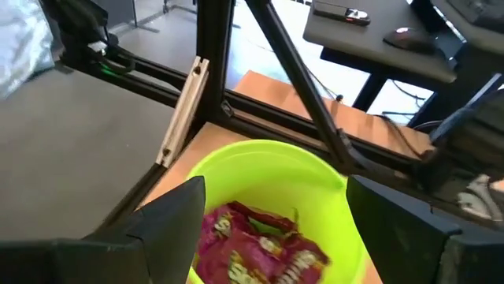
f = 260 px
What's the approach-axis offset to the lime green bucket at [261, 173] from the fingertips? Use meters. 0.137 meters
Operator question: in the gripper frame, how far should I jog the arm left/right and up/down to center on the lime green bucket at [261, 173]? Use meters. 0.006 meters left; 0.064 meters down
